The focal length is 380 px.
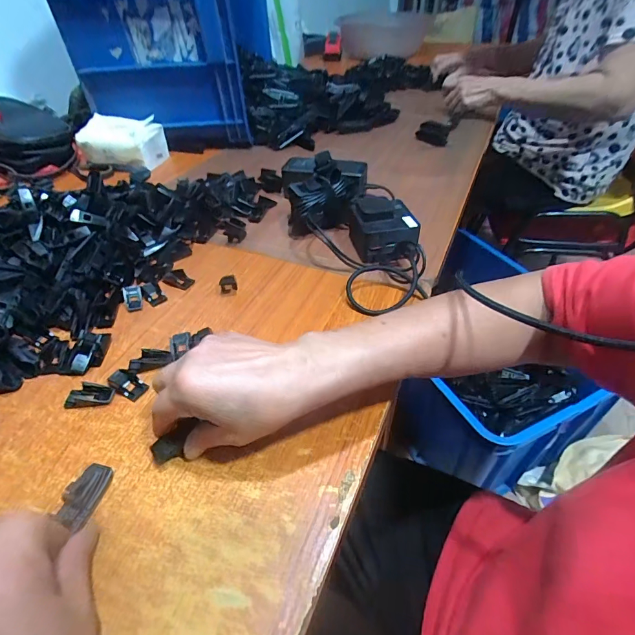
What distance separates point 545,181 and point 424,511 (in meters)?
0.876

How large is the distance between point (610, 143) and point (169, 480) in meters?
1.102

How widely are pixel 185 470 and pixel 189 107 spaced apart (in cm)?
73.3

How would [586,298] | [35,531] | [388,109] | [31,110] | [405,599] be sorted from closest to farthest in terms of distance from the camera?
1. [35,531]
2. [586,298]
3. [405,599]
4. [31,110]
5. [388,109]

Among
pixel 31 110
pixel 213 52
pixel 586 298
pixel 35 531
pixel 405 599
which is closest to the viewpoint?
pixel 35 531

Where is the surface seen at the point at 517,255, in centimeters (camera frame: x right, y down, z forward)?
(54.4, -17.0, 104.1)

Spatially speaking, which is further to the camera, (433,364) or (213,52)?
(213,52)

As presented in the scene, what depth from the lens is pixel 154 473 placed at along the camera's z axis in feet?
0.981

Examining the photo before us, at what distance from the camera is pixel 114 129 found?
0.729m

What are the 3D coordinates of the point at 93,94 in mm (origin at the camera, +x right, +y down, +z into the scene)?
(-448, -447, 766)

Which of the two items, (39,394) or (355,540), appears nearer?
(39,394)

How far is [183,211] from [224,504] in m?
0.414

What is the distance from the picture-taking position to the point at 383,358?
276 millimetres

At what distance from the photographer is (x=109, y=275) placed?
45.2 centimetres

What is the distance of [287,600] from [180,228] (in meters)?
0.444

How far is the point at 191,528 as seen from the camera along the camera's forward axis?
0.269 metres

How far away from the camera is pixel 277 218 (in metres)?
0.570

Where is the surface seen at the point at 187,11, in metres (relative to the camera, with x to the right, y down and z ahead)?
(-0.226, -0.535, 0.668)

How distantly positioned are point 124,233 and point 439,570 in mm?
544

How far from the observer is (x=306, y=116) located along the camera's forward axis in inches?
34.77

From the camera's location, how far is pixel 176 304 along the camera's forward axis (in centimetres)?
44.2

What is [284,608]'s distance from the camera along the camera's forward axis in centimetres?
23.3

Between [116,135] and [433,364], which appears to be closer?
[433,364]
